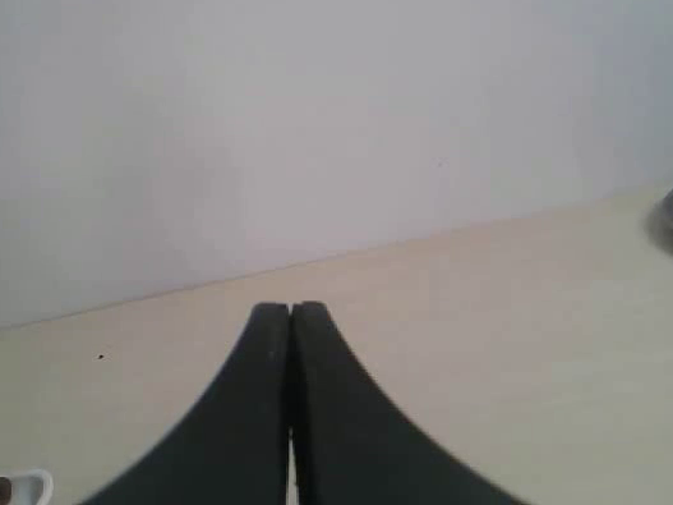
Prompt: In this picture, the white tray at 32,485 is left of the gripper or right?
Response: For the white tray at 32,485, it's left.

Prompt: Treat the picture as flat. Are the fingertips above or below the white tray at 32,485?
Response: In the picture, the fingertips are above the white tray at 32,485.

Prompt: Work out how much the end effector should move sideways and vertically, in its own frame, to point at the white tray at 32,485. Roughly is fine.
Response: The gripper should go 18 centimetres to the left and 29 centimetres down.

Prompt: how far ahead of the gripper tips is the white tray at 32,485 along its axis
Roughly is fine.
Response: 25 centimetres ahead.

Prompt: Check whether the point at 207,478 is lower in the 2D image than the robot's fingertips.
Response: Yes.

